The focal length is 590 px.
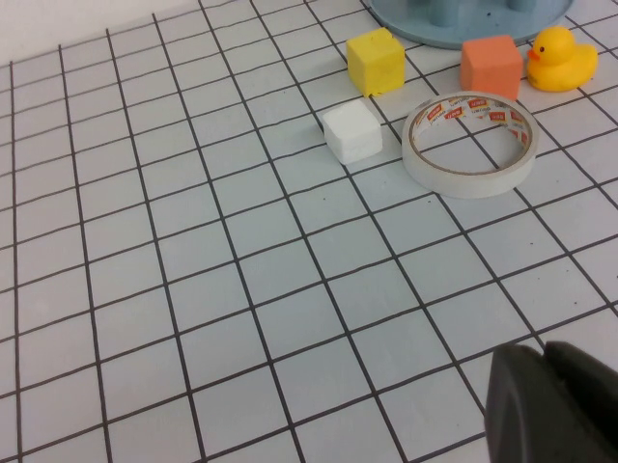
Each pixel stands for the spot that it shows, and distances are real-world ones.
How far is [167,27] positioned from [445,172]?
0.338 m

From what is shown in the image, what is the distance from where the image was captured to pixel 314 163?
435 millimetres

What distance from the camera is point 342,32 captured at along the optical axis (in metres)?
0.539

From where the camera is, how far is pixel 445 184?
1.292ft

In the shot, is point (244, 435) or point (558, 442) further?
point (244, 435)

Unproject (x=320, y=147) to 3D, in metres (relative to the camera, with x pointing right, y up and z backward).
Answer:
(0.007, 0.068, -0.445)

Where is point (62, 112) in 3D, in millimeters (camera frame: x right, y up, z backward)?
(-214, 107, -510)

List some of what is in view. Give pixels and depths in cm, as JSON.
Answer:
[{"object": "stand", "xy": [454, 37], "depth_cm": 50.9}, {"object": "tape", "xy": [467, 143], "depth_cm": 42.9}]

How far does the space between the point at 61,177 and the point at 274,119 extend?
171mm

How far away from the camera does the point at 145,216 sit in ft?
1.379

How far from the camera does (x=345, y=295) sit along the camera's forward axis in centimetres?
35.9

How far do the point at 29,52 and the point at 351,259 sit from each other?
1.342 feet

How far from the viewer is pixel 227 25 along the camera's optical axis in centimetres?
56.8

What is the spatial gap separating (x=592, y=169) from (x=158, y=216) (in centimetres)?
30.1

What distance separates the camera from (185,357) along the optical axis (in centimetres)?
34.4

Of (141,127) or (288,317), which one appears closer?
(288,317)

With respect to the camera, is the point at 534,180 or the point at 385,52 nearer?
the point at 534,180

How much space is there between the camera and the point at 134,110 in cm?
50.0
